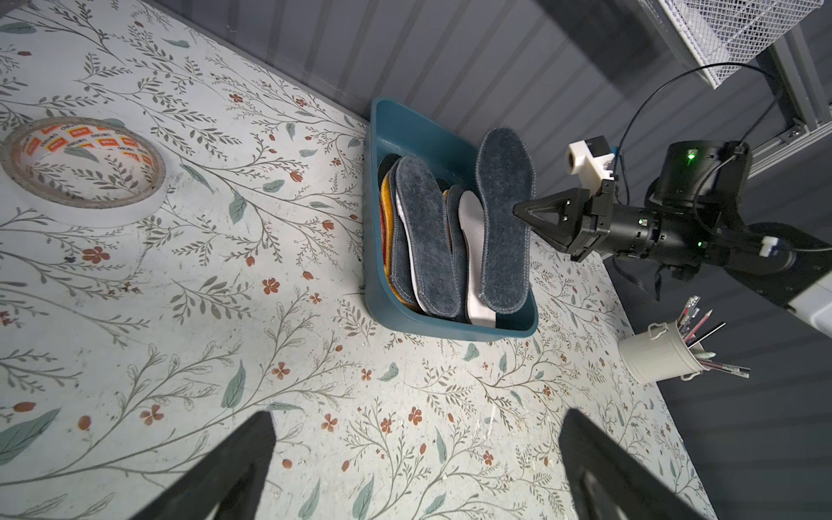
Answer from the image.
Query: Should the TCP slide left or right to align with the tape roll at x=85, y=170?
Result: Left.
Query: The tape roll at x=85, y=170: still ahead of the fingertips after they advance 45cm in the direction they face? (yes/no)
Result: No.
